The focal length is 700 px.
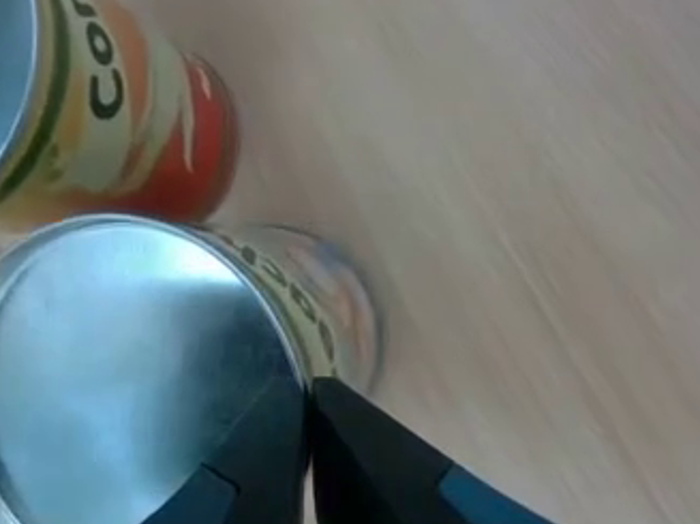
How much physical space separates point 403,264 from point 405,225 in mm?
11

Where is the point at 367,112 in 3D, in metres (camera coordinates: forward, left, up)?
(0.206, -0.004, 0.043)

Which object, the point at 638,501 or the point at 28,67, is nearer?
the point at 28,67

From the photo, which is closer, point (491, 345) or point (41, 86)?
point (41, 86)

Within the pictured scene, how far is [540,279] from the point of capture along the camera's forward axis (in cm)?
19.5

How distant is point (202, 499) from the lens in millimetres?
65

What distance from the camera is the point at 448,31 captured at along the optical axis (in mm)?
202

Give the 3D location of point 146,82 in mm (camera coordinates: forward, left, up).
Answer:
(158, 48, 42)

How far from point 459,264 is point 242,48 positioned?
0.304 ft

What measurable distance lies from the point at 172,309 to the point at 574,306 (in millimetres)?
119

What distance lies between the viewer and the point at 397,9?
205mm

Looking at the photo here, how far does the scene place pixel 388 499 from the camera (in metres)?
0.07

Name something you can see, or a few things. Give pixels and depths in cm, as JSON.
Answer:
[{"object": "Peach can", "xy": [118, 390], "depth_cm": 11.5}]

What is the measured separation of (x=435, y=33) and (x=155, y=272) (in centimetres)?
12.4

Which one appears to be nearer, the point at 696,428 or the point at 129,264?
the point at 129,264

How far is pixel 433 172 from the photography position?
0.662 feet

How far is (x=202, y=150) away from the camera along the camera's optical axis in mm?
191

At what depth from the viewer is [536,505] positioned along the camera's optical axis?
19.4 centimetres
